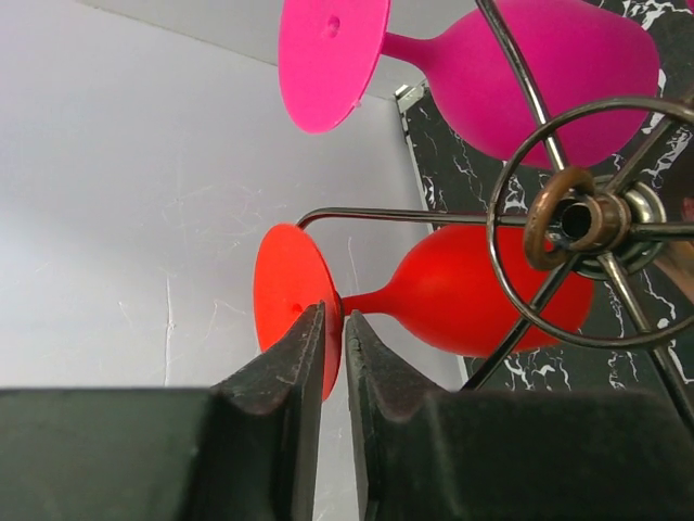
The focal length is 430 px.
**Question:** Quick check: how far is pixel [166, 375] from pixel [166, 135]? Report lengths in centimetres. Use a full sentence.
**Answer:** The distance separating pixel [166, 375] and pixel [166, 135] is roughly 22.1cm.

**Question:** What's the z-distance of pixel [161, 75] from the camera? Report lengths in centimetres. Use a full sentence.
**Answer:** The depth at pixel [161, 75] is 41.5cm.

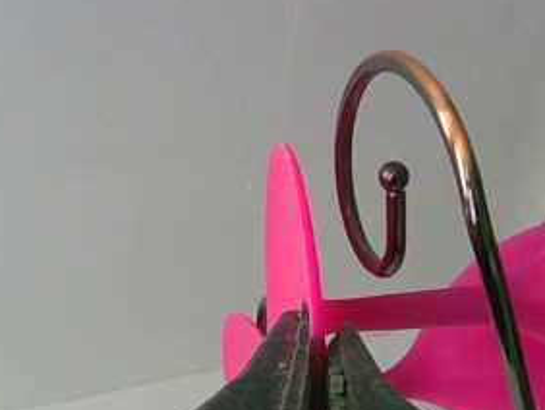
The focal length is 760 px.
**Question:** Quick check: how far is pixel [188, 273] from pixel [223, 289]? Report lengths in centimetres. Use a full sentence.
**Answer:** The distance separating pixel [188, 273] and pixel [223, 289] is roughly 3.3cm.

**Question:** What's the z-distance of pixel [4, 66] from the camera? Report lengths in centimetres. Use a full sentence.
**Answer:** The depth at pixel [4, 66] is 40.9cm.

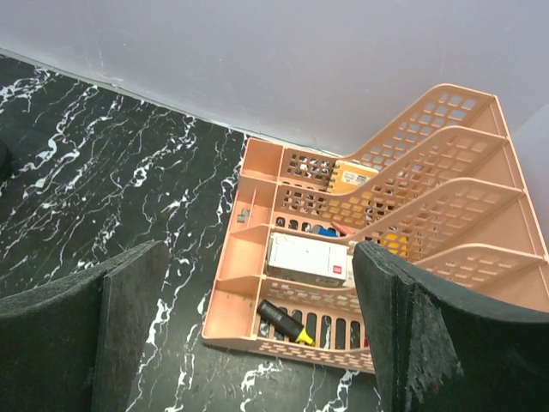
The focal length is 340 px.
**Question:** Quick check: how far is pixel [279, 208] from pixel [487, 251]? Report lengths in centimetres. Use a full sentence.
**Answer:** The distance separating pixel [279, 208] and pixel [487, 251] is roughly 34.4cm.

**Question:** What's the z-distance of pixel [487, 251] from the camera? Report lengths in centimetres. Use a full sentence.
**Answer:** The depth at pixel [487, 251] is 32.2cm.

